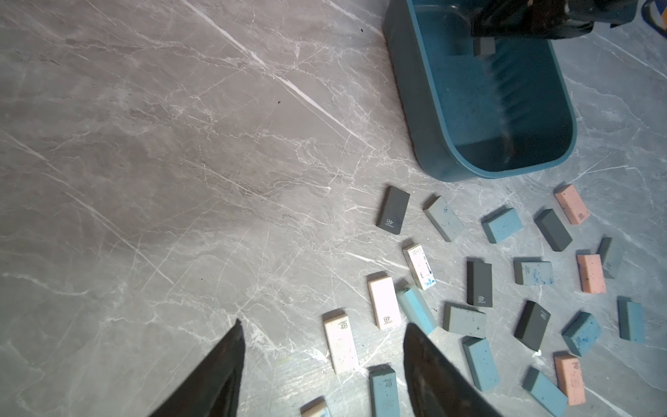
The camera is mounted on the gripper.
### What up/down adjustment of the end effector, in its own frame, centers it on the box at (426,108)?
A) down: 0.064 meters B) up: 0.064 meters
B)

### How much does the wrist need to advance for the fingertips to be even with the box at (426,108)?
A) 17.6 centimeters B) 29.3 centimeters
A)

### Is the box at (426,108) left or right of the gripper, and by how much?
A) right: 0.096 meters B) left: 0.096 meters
A)

